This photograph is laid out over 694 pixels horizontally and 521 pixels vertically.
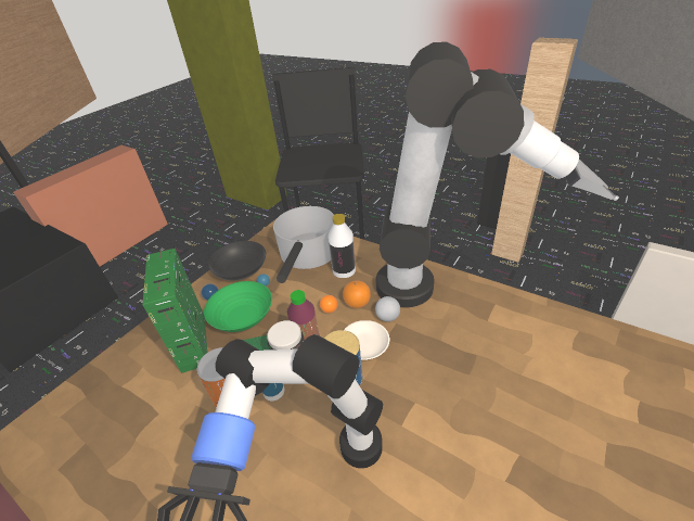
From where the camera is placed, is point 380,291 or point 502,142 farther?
point 380,291

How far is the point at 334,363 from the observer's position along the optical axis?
456 mm

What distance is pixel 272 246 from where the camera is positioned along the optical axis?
117.9 cm

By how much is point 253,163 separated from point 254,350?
208.0 centimetres

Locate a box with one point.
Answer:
[175, 308]

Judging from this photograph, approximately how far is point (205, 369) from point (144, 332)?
0.324m

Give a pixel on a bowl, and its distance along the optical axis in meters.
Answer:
(238,306), 0.992 meters

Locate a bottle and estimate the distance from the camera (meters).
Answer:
(342, 248), 0.987 meters

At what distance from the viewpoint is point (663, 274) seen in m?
1.194

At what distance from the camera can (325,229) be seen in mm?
1186

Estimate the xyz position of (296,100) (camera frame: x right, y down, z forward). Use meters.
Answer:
(-0.262, -0.832, 2.092)

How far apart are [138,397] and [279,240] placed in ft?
1.579

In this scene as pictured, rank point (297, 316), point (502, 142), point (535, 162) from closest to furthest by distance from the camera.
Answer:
point (502, 142) → point (535, 162) → point (297, 316)

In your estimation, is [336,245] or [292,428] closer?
[292,428]

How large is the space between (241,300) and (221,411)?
524 millimetres

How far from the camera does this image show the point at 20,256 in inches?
71.46

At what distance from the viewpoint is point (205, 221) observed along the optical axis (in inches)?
102.06

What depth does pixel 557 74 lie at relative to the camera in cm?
149.9

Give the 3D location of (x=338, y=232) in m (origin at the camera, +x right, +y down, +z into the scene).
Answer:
(-0.020, -0.067, 0.971)

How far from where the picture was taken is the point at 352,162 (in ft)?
6.768
